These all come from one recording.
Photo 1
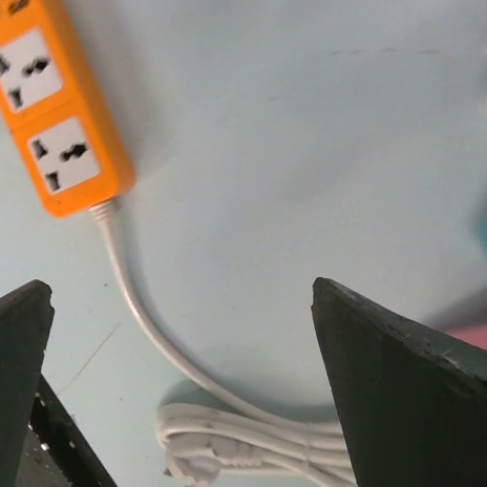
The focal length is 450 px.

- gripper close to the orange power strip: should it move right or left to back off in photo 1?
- right
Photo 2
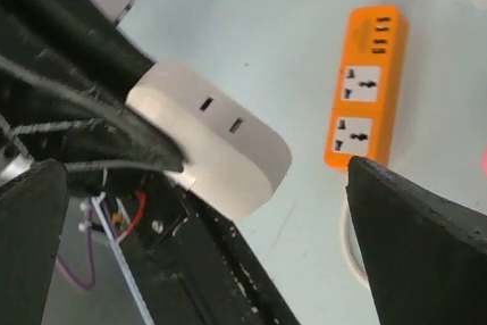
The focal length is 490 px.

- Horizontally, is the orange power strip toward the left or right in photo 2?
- right
